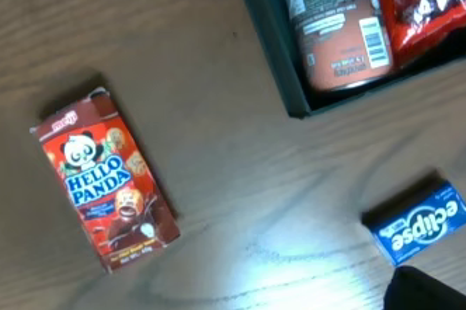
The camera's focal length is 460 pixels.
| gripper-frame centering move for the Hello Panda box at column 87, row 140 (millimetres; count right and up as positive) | [-69, -108] |
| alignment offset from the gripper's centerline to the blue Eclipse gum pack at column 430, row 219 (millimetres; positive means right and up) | [217, -162] |
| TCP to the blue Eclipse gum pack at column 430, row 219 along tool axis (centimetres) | 23 |
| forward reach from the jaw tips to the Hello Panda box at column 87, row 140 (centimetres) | 27 |
